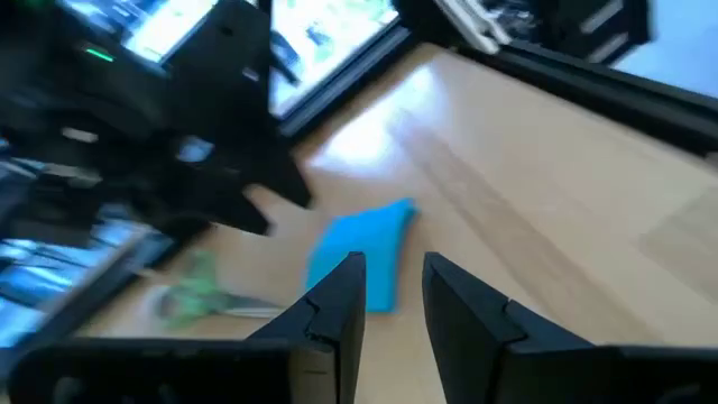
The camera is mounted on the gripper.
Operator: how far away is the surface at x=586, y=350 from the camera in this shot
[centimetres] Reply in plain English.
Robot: The surface at x=586, y=350 sits 3.9cm from the camera.
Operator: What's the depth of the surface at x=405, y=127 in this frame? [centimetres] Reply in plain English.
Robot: From the lens, the surface at x=405, y=127 is about 34.2cm away.
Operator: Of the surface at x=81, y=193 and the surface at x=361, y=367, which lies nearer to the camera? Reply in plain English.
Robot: Looking at the surface at x=81, y=193 and the surface at x=361, y=367, what sits nearer the lens is the surface at x=81, y=193.
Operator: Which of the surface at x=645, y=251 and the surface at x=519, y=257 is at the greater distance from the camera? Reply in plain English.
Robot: Between the surface at x=645, y=251 and the surface at x=519, y=257, the greater distance from the camera belongs to the surface at x=519, y=257.
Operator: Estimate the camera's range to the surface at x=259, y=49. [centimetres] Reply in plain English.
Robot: In this image, the depth of the surface at x=259, y=49 is roughly 17.7cm.
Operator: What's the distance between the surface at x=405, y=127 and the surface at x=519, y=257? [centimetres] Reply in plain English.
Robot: Measured in 3D, the distance from the surface at x=405, y=127 to the surface at x=519, y=257 is 18.6cm.
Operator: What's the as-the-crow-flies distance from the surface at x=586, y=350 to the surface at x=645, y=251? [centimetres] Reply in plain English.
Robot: The 3D distance between the surface at x=586, y=350 and the surface at x=645, y=251 comes to 15.5cm.
